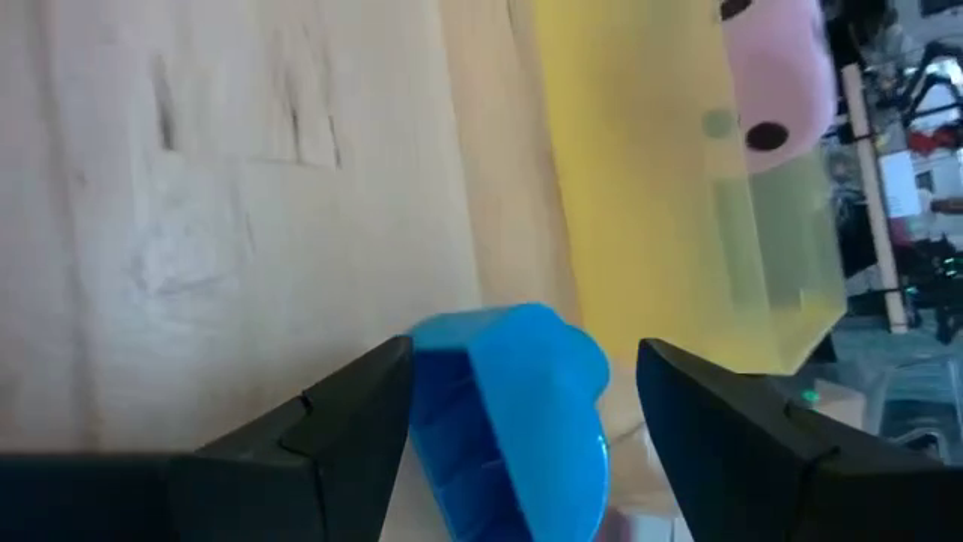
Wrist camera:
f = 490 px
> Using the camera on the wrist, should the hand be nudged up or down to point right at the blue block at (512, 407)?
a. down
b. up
a
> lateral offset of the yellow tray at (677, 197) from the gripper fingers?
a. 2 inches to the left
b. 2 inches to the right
b
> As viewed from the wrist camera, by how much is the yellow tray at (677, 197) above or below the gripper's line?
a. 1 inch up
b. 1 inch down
a
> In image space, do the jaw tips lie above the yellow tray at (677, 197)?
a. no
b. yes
a
